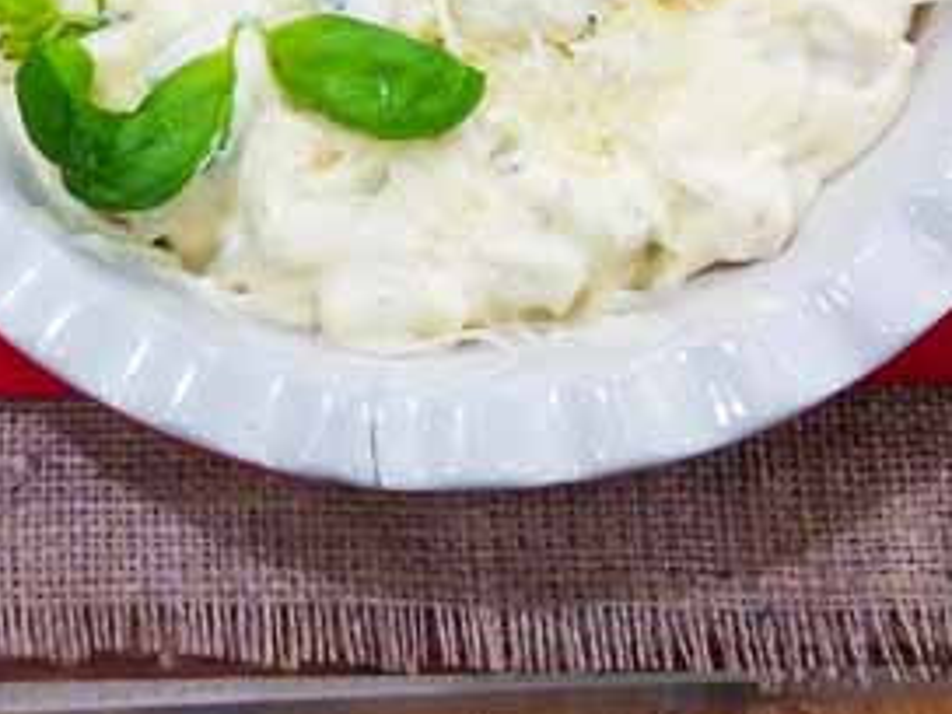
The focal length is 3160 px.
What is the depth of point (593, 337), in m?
0.72
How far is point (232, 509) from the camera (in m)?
0.79
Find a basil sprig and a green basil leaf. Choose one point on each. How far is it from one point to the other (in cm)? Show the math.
Basil sprig: at (68, 68), depth ≈ 72.6 cm
Green basil leaf: at (372, 78), depth ≈ 70.9 cm
Gap in the image plane ≈ 6.8 cm
Depth gap = 72.6 - 70.9 = 1.7 cm
Distance = sqrt(gap in the image plane^2 + depth gap^2) = sqrt(6.8^2 + 1.7^2) = 7.0 cm
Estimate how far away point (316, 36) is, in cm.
71.5
